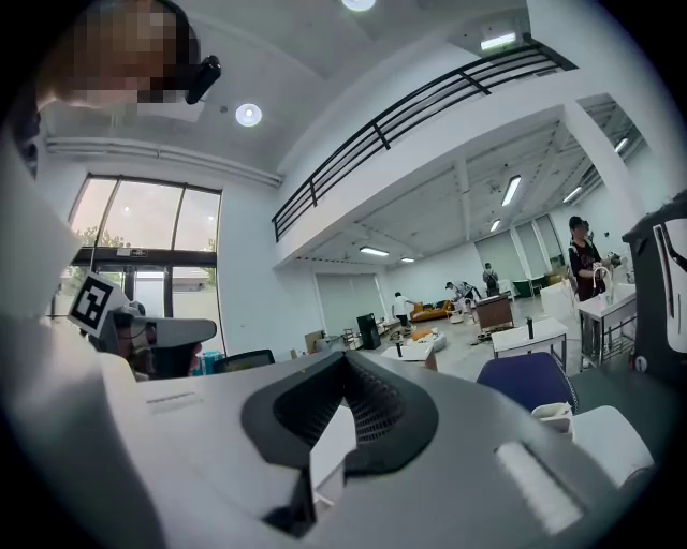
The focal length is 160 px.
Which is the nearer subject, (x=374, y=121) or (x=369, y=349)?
(x=374, y=121)

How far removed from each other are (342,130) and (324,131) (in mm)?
615

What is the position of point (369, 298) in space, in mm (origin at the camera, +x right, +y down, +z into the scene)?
(841, 1017, 5814)

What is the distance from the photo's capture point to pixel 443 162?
1.37m

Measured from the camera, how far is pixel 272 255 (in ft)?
11.44

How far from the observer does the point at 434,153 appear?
1.30 meters

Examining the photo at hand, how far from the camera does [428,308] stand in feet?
19.13

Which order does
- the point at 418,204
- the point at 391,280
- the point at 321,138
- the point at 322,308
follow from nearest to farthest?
1. the point at 418,204
2. the point at 321,138
3. the point at 322,308
4. the point at 391,280

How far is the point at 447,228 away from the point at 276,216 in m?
4.36

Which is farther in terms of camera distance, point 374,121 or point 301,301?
point 301,301

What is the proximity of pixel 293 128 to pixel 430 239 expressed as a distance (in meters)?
4.71

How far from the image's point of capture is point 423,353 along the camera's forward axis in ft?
5.09

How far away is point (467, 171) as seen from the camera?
180.6 centimetres

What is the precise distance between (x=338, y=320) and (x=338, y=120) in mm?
4799

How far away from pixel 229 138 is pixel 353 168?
3.34 metres

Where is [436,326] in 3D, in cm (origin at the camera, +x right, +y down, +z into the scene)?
(283.7, 176.9, 460.5)

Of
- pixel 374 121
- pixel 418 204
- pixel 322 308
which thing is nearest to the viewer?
pixel 374 121

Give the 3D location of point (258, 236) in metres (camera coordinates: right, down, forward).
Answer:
(-2.034, -0.791, 3.408)

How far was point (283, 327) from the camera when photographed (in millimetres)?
3223

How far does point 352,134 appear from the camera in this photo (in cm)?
232.2

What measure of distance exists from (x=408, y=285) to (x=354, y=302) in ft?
8.46

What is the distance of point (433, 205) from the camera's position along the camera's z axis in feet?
8.70

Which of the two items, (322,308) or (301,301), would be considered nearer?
(301,301)
